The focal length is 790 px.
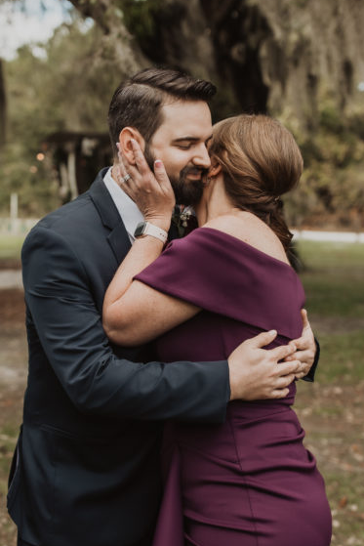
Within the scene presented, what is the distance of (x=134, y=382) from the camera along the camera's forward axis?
1761 mm

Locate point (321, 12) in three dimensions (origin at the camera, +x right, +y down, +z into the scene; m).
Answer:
(1.47, -2.74, 8.61)

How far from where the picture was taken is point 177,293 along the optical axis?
1.77m

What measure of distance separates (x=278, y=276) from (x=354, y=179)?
3572cm

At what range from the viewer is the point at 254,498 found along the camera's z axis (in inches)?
69.3

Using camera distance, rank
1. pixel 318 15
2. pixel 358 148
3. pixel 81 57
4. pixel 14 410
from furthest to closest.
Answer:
pixel 358 148 → pixel 81 57 → pixel 318 15 → pixel 14 410

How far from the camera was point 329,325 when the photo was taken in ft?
33.9

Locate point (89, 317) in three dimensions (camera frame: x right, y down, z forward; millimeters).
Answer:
(-218, 106, 1840)

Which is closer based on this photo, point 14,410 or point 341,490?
point 341,490

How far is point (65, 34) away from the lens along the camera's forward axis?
13.7 meters

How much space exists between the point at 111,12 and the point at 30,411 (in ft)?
20.6

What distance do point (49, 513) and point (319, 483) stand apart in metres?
0.68

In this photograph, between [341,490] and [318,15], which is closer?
[341,490]

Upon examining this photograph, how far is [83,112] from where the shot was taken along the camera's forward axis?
13.9 m

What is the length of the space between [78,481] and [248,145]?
922mm

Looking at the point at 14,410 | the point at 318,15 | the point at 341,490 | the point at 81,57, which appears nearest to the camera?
the point at 341,490

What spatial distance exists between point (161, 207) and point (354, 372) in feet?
20.9

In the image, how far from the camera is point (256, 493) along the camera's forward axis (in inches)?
69.5

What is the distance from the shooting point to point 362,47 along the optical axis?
8.76m

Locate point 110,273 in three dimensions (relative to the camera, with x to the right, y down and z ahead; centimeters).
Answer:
(-18, 0, 194)

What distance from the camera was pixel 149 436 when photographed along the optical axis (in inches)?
80.6

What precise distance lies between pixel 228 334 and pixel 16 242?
81.3 feet
